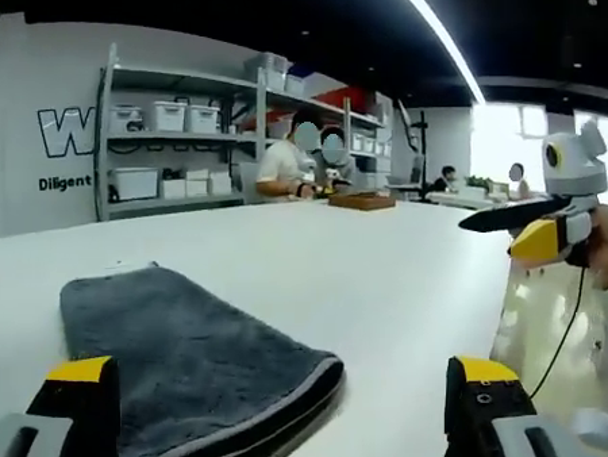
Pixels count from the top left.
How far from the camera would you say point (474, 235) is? 34.6 in
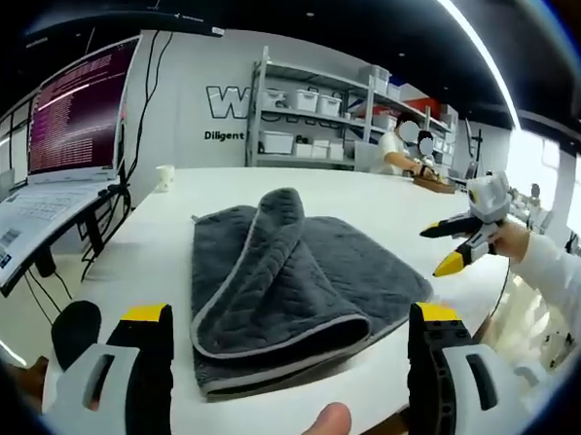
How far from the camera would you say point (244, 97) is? 94.0 in
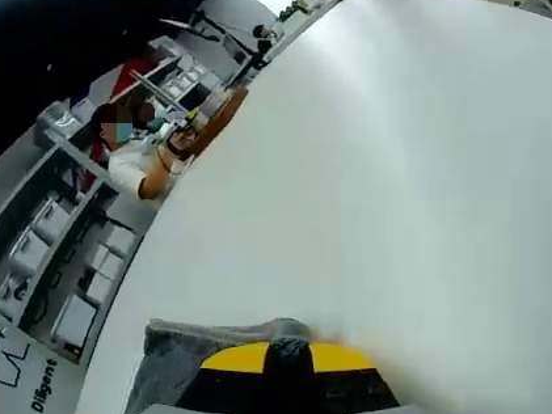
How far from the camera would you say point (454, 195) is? 4.6 in
